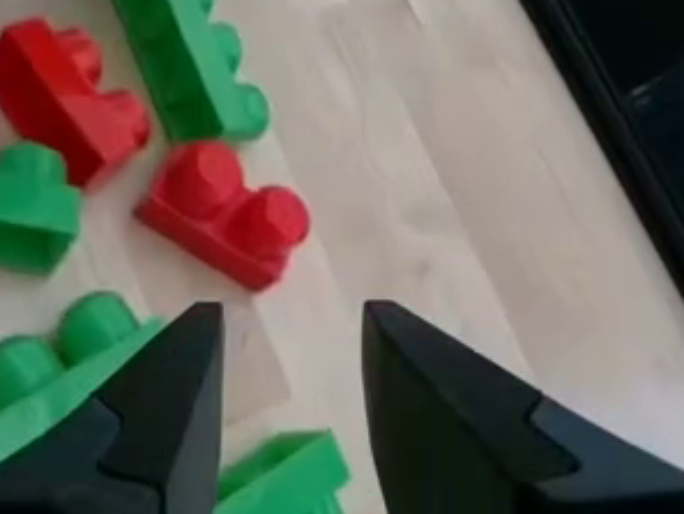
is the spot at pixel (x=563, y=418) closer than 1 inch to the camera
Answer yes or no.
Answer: No.
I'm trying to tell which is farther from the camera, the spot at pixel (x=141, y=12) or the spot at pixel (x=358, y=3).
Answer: spot at pixel (x=358, y=3)
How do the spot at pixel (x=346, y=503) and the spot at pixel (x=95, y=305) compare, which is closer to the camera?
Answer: spot at pixel (x=95, y=305)
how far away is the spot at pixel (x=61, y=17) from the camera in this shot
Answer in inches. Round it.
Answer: 12
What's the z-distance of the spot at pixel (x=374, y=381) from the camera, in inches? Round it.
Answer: 4
